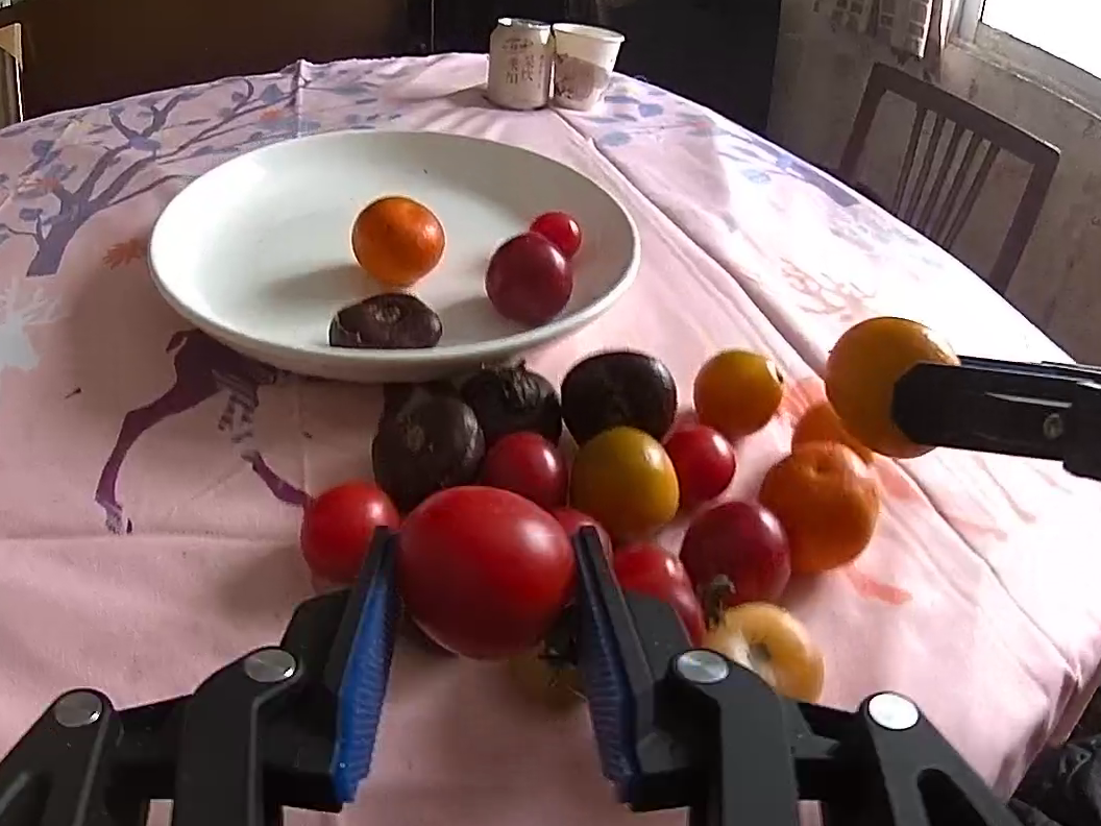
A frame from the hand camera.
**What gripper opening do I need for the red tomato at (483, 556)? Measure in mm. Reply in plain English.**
Measured across, the red tomato at (483, 556) comes to 30 mm.

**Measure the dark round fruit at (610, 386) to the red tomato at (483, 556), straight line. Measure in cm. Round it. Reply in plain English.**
The direct distance between the dark round fruit at (610, 386) and the red tomato at (483, 556) works out to 13 cm.

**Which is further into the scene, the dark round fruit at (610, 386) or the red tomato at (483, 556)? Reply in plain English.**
Between the dark round fruit at (610, 386) and the red tomato at (483, 556), the one lying at greater depth is the dark round fruit.

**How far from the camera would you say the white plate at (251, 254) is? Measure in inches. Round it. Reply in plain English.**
The depth of the white plate at (251, 254) is 13 in.

